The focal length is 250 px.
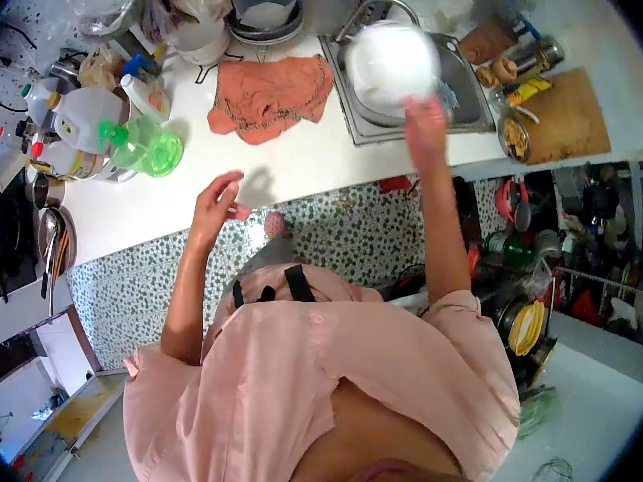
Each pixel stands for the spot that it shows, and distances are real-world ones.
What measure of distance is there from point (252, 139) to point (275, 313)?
0.434 m

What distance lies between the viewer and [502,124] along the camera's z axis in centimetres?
62.8

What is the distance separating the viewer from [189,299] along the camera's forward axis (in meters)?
0.340

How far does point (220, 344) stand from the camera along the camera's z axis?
0.771 ft

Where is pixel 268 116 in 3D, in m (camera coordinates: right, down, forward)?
(-0.125, -0.301, 0.538)

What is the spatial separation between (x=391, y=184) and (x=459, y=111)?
2.251ft

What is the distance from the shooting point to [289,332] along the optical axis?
26.7 centimetres

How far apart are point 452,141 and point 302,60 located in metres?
1.131

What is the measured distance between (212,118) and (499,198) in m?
1.960

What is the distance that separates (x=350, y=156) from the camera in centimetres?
60.1

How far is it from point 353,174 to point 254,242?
36.40 inches

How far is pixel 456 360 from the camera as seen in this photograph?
0.232 metres

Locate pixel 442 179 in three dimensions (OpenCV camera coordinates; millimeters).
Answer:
(177, -88, 323)

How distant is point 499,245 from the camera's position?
4.570 feet

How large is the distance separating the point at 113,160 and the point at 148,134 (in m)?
0.104

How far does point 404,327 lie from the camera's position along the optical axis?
0.285m

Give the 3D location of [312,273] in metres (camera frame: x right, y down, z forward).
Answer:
(-0.015, 0.058, 0.443)

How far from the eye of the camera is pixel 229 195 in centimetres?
36.4
